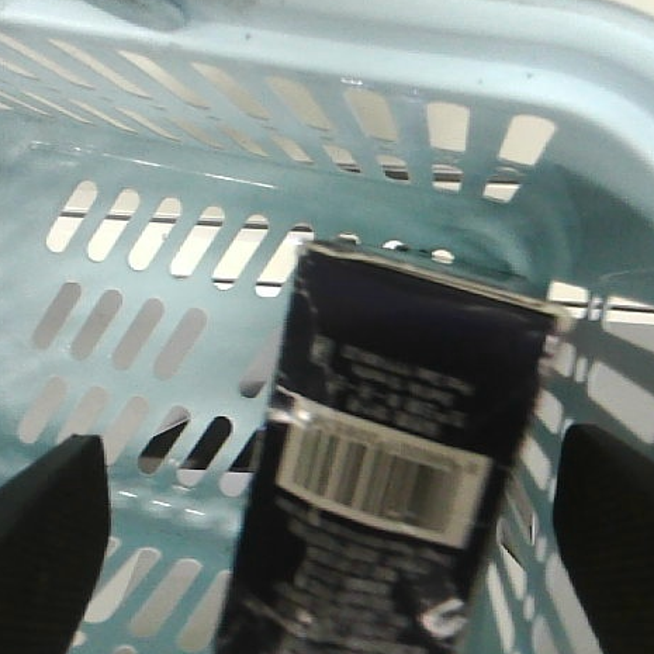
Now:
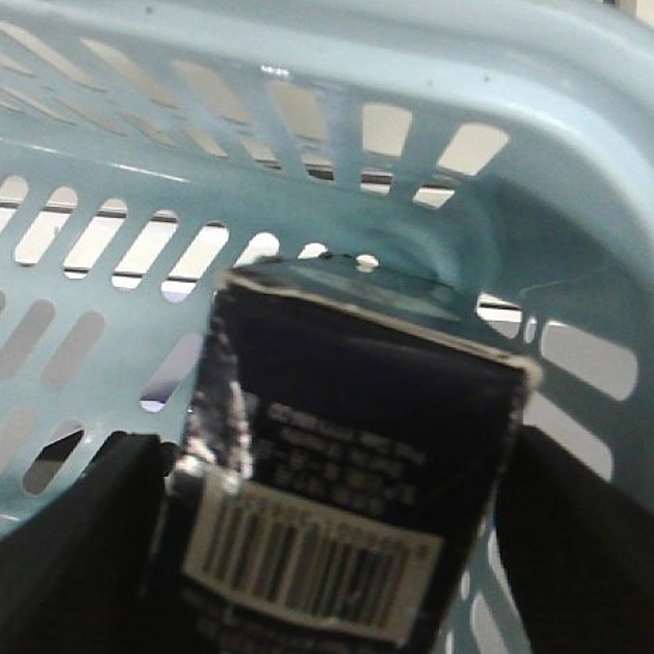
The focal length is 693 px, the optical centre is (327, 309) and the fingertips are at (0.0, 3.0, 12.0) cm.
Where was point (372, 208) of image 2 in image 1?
[445, 205]
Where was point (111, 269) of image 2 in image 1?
[211, 270]
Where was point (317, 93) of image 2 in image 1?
[387, 98]
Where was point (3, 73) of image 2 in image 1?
[125, 98]
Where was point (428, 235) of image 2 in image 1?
[500, 229]
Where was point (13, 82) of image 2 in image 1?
[132, 105]
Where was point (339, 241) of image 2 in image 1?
[416, 237]
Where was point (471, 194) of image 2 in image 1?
[535, 185]
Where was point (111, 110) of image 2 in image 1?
[213, 125]
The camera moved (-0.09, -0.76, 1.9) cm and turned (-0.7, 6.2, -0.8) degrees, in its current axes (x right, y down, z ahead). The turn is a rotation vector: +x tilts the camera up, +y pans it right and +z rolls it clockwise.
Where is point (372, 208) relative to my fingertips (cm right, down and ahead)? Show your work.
In image 1: (445, 205)
Lens distortion: small
Corrected for the turn = (445, 205) rotated by (0.7, -6.2, 0.8) degrees = (371, 199)
Parallax in y = 199 − 208 = -9 px, too small to triangulate
Estimated depth ≈ 22.0 cm
Right of the camera = (x − centre x) × depth ÷ focal length = (372 − 327) × 22.0 ÷ 693 = 1.4 cm
Down from the camera = (y − centre y) × depth ÷ focal length = (208 − 309) × 22.0 ÷ 693 = -3.2 cm
From the fingertips = (right, down, depth) − fingertips = (1.4, -3.2, 22.0) − (0.0, 3.0, 12.0) = (1.4, -6.2, 10.0) cm
If I closed now, would that point be between the fingertips? no
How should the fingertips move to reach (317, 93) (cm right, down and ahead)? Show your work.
In image 1: (387, 98)
Lens distortion: small
Corrected for the turn = (387, 98) rotated by (0.7, -6.2, 0.8) degrees = (315, 90)
Parallax in y = 90 − 93 = -3 px, too small to triangulate
Estimated depth ≈ 11.1 cm
Right of the camera = (x − centre x) × depth ÷ focal length = (317 − 327) × 11.1 ÷ 693 = -0.2 cm
Down from the camera = (y − centre y) × depth ÷ focal length = (93 − 309) × 11.1 ÷ 693 = -3.5 cm
From the fingertips = (right, down, depth) − fingertips = (-0.2, -3.5, 11.1) − (0.0, 3.0, 12.0) = (-0.2, -6.5, -0.9) cm
If I closed now, would that point be between the fingertips? no
